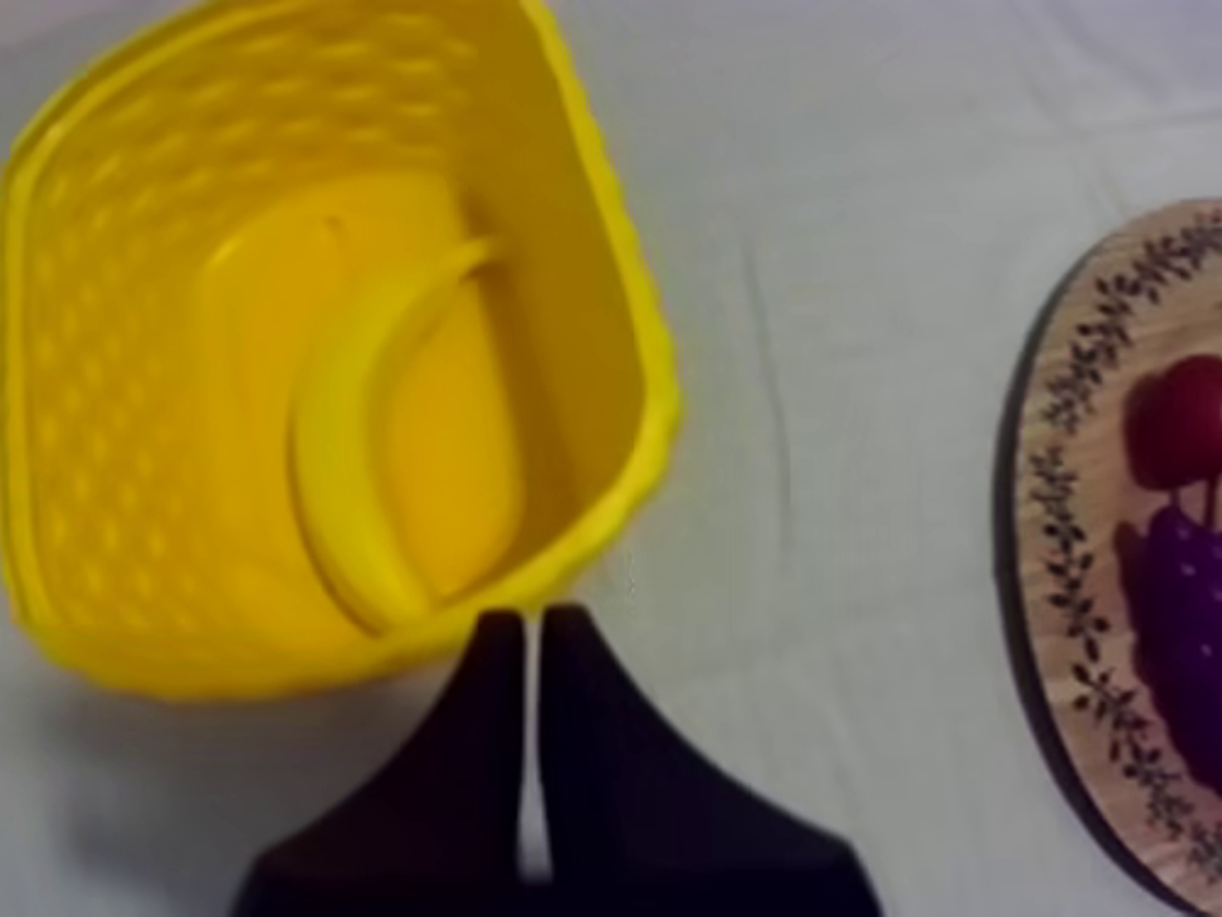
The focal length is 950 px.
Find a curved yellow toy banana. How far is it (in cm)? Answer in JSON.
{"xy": [384, 330], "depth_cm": 35.5}
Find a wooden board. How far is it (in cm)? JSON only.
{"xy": [1179, 291], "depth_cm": 32.9}
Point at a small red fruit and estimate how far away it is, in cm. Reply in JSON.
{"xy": [1196, 420], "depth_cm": 28.3}
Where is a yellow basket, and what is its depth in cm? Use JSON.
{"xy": [337, 376], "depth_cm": 35.2}
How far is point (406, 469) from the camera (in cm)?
34.7
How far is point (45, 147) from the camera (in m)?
0.27
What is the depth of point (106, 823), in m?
0.31
